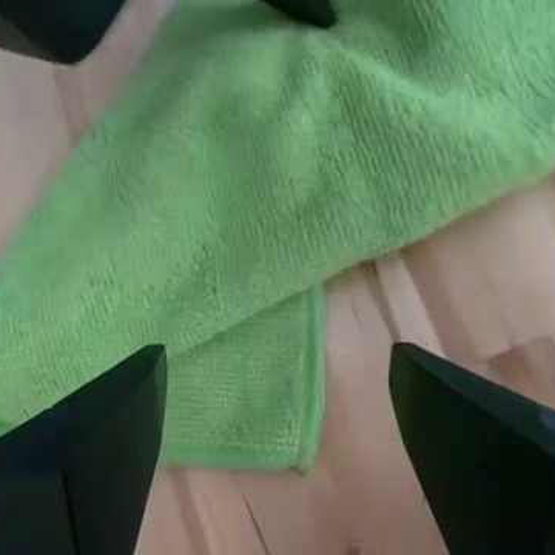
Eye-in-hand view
What planar nudge makes the fingers point straight at the green towel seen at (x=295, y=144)?
Right by 1.0 centimeters / up by 3.9 centimeters.
